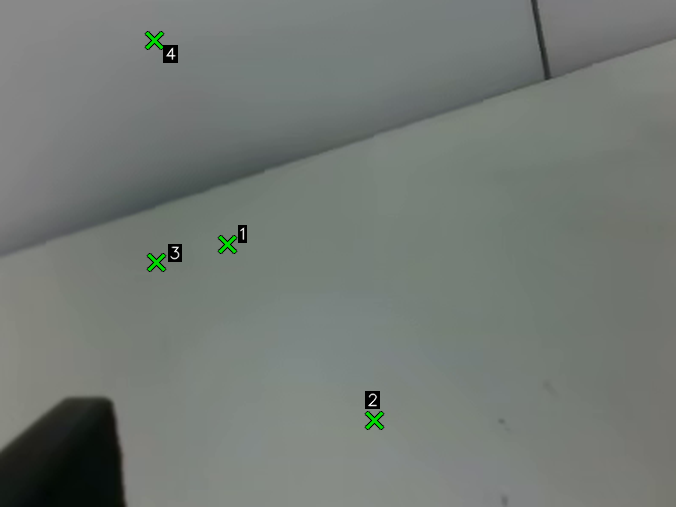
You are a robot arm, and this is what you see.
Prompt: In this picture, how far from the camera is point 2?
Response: 518 mm

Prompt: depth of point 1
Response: 668 mm

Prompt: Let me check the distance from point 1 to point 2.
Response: 196 mm

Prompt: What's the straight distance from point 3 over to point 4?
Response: 142 mm

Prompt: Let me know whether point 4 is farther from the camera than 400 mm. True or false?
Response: True

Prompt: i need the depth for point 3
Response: 677 mm

